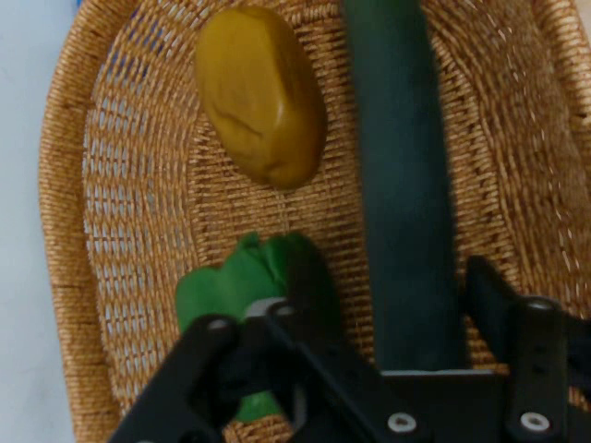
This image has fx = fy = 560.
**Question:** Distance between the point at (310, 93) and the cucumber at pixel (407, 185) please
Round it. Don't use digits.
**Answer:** Four inches.

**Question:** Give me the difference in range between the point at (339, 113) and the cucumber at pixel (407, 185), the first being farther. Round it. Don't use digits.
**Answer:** Four inches.

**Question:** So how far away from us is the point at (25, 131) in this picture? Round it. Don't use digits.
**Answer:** Seventeen inches.

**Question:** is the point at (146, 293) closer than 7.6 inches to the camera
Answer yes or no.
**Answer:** No.

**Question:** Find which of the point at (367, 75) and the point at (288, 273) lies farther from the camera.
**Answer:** The point at (288, 273).

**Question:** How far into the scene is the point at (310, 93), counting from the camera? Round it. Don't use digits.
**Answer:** Eleven inches.

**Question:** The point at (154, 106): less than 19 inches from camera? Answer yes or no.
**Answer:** Yes.

